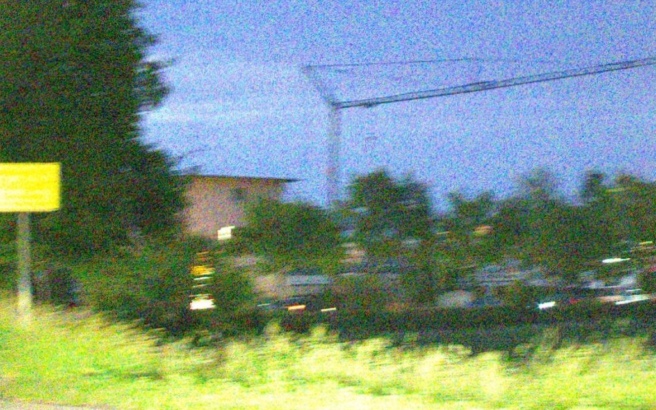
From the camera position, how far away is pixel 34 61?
134ft

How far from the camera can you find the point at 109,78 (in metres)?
42.2

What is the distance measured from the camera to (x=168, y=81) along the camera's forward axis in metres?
45.9

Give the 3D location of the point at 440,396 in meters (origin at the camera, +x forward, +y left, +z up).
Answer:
(21.16, -1.08, -1.83)

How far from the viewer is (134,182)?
148 ft

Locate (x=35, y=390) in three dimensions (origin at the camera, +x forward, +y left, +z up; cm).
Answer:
(2499, 333, -210)

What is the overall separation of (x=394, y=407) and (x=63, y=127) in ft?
89.0

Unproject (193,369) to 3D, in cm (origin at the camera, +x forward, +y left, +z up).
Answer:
(2558, 157, -191)

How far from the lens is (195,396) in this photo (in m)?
21.7

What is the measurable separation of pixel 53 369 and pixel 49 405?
1.61 m

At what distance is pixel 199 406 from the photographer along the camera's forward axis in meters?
21.4

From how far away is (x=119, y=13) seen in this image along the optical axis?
41256mm

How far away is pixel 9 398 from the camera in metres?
25.8

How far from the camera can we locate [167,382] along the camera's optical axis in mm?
22783
